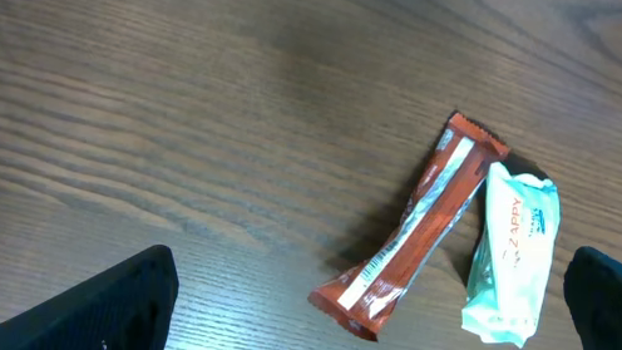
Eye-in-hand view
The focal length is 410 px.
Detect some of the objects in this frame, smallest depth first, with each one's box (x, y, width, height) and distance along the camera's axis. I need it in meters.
1. brown snack bar: [308, 113, 201, 228], 0.253 m
2. light blue wrapped candy: [463, 162, 96, 185], 0.267 m

